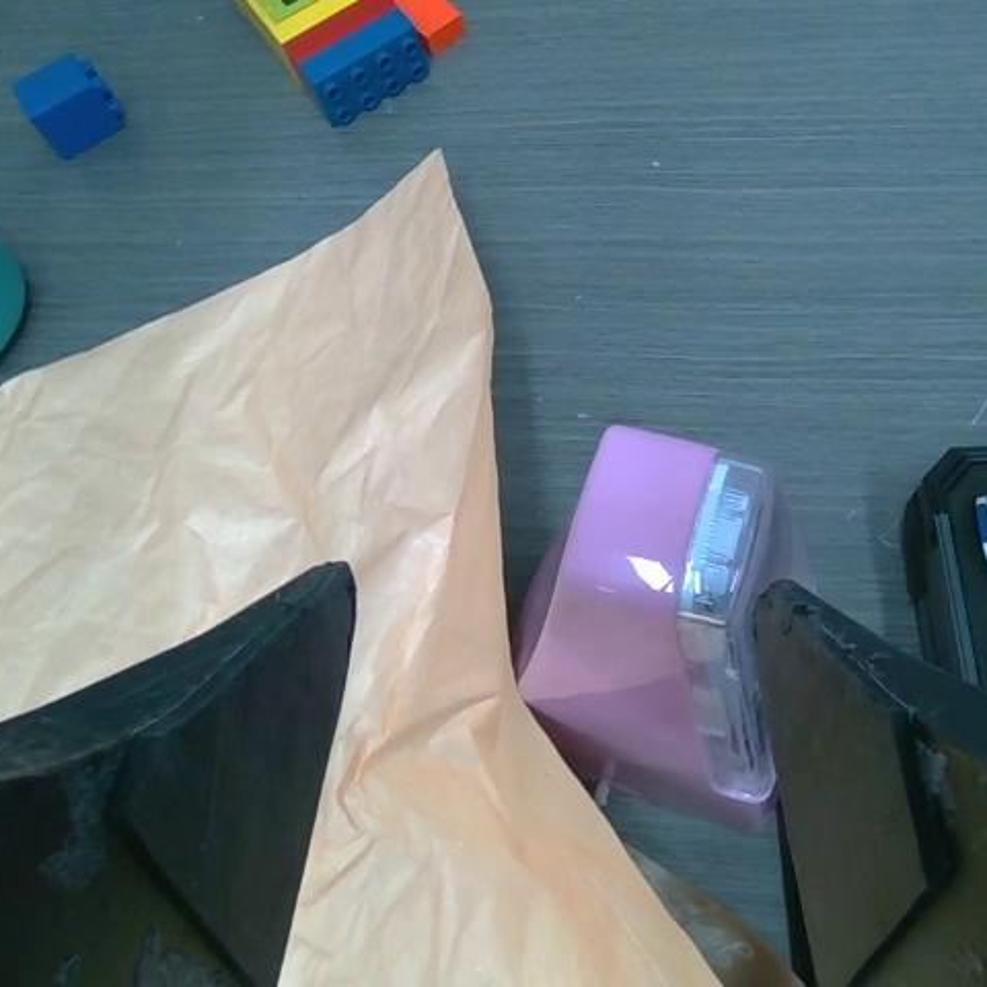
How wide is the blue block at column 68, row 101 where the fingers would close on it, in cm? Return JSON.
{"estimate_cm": 4.4}
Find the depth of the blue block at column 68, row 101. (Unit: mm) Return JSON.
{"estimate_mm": 483}
